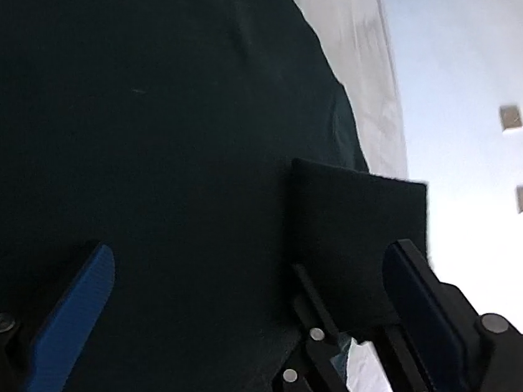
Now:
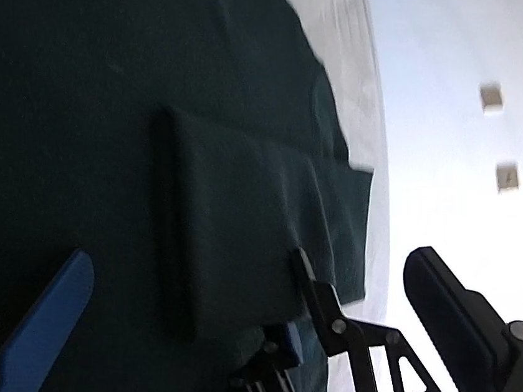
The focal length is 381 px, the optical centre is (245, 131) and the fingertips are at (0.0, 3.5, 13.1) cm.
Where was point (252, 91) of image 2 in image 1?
[266, 113]
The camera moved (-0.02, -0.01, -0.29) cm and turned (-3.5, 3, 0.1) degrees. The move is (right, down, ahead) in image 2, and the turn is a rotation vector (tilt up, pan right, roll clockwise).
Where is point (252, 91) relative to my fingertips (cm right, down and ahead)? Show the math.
In image 1: (266, 113)
Lens distortion: small
Corrected for the turn = (266, 113) rotated by (3.5, -3, -0.1) degrees = (246, 90)
Parallax in x = 246 - 252 = -6 px, too small to triangulate
Depth ~ 23.1 cm
Right of the camera = (x - centre x) * depth / focal length = (252 - 245) * 23.1 / 381 = 0.4 cm
Down from the camera = (y - centre y) * depth / focal length = (91 - 131) * 23.1 / 381 = -2.4 cm
From the fingertips = (right, down, depth) - fingertips = (0.4, -2.4, 23.1) - (0.0, 3.5, 13.1) = (0.4, -5.9, 10.0) cm
Would the fingertips close on that exact spot? no
